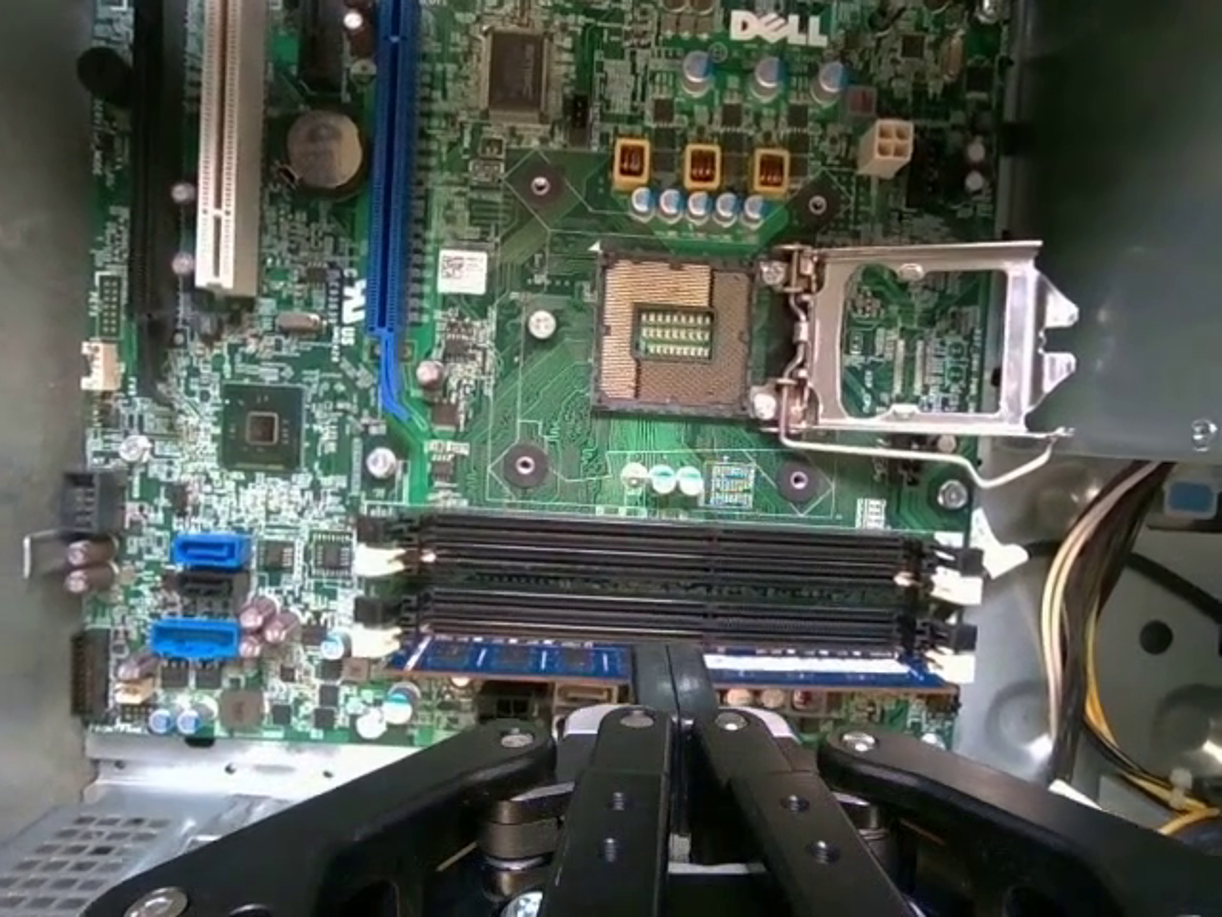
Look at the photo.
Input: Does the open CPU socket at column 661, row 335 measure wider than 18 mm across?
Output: Yes.
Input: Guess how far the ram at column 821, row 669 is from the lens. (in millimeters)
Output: 184 mm.
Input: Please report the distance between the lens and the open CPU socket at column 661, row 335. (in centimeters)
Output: 20.3 cm.
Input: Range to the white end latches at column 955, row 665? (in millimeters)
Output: 193 mm.
